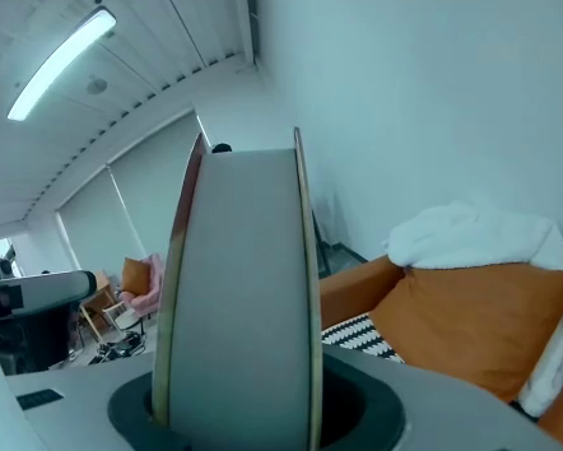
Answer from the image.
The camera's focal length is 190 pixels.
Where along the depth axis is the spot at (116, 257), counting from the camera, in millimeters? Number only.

2558

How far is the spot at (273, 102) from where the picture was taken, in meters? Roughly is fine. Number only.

2.28

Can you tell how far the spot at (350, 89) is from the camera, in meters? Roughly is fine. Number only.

0.94

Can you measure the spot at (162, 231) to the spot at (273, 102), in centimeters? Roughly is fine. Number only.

240

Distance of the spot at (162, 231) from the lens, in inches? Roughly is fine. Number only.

102

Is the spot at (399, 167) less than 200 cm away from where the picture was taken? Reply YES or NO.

YES

